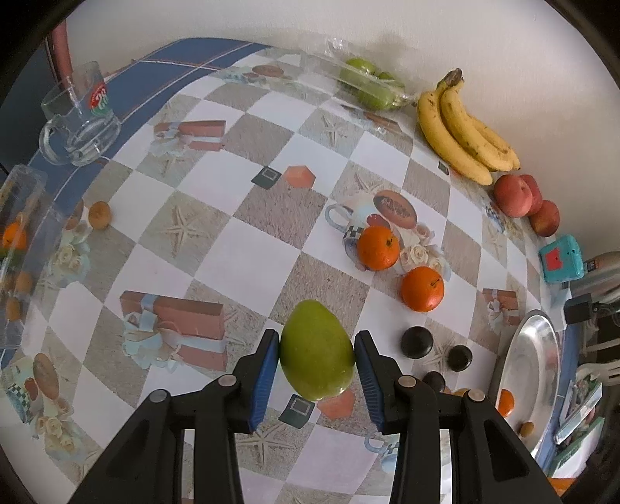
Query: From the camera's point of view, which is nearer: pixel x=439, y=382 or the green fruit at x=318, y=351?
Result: The green fruit at x=318, y=351
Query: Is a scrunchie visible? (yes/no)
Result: No
